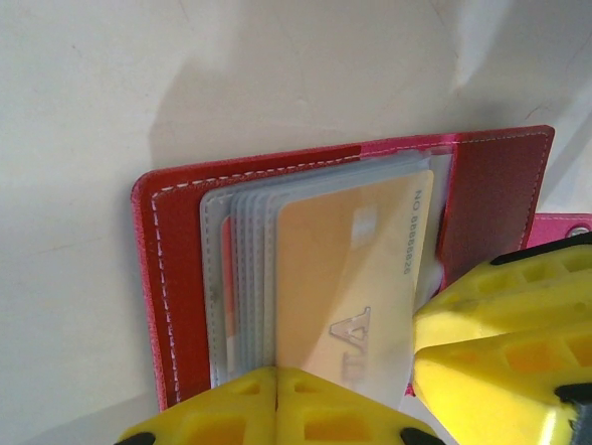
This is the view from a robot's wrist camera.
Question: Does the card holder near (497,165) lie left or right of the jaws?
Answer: Right.

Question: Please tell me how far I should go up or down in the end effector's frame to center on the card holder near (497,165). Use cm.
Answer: 3.7 centimetres up.

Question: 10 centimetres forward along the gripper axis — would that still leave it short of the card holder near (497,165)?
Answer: Nope.

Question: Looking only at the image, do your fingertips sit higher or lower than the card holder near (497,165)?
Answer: Lower.

